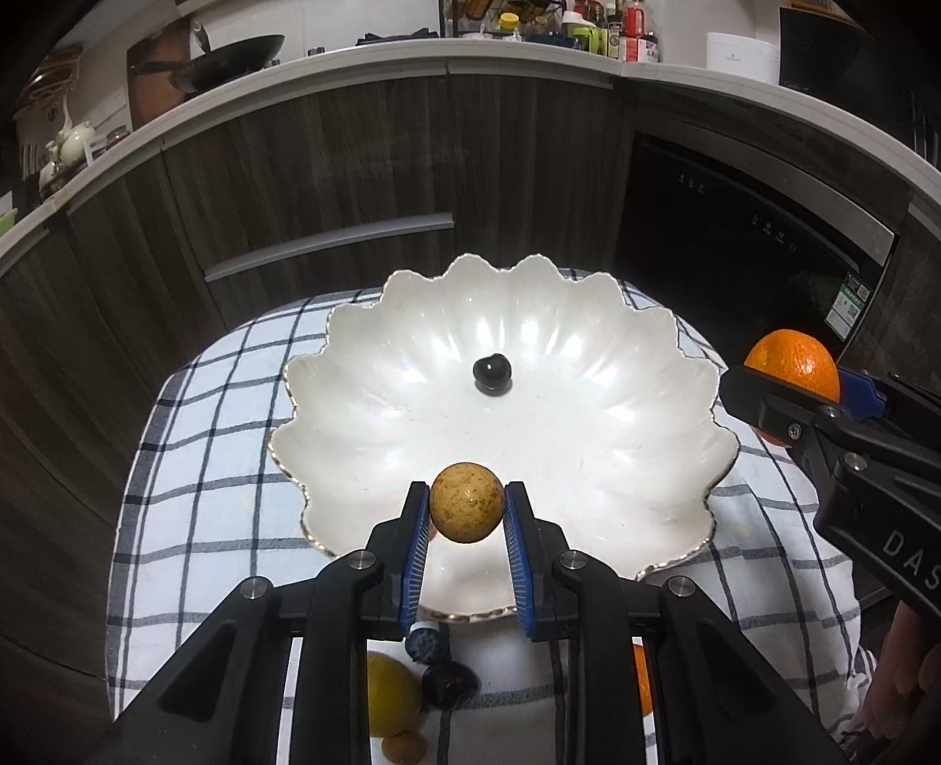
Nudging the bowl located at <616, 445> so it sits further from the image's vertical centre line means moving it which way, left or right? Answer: Right
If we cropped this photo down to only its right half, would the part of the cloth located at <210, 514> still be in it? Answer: No
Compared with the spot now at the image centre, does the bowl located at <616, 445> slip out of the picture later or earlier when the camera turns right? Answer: Later
